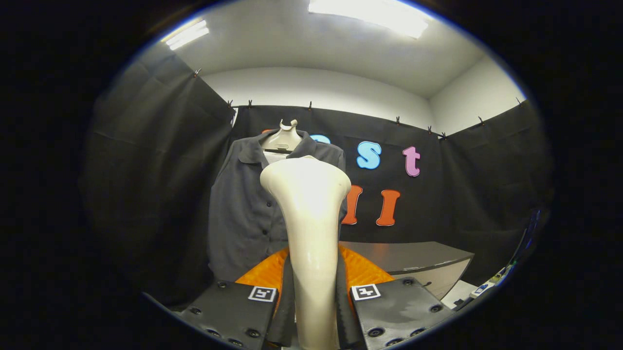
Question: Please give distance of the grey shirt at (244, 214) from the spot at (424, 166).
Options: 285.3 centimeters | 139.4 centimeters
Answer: 139.4 centimeters

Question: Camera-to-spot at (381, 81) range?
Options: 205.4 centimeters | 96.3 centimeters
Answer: 205.4 centimeters

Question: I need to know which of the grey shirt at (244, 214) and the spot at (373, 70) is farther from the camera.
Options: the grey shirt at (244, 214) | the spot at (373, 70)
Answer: the spot at (373, 70)

